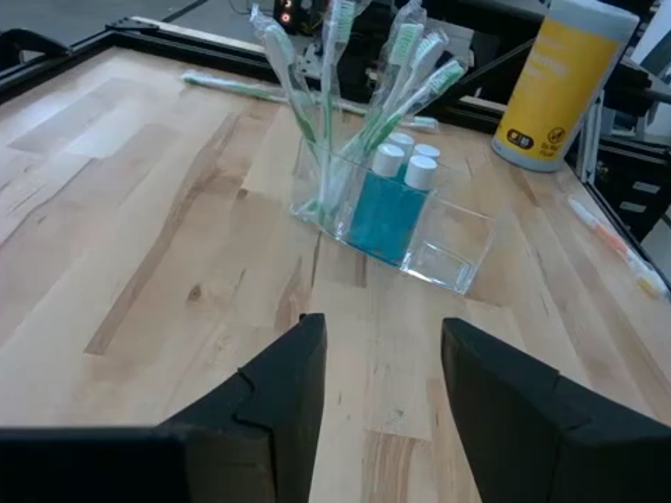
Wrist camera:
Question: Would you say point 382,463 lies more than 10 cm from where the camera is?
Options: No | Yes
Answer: Yes

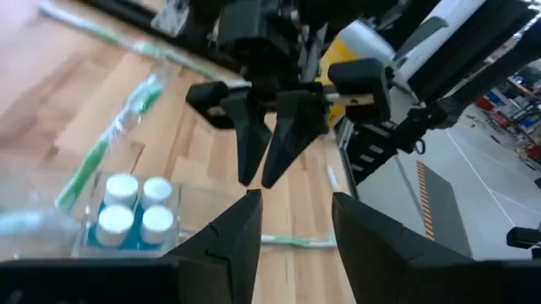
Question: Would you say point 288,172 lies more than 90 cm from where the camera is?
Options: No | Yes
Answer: No

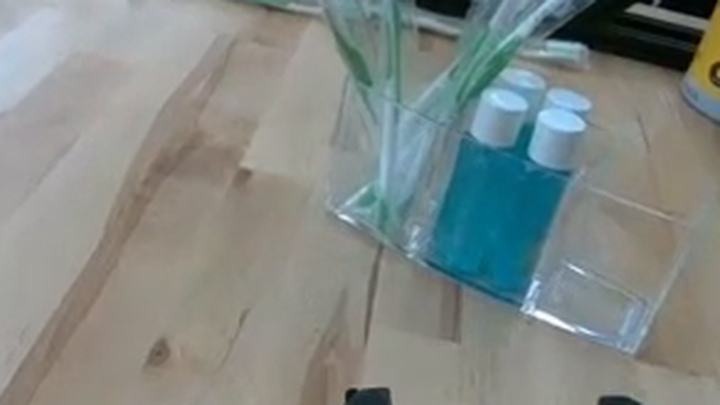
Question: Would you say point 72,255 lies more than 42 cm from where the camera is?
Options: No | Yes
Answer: No

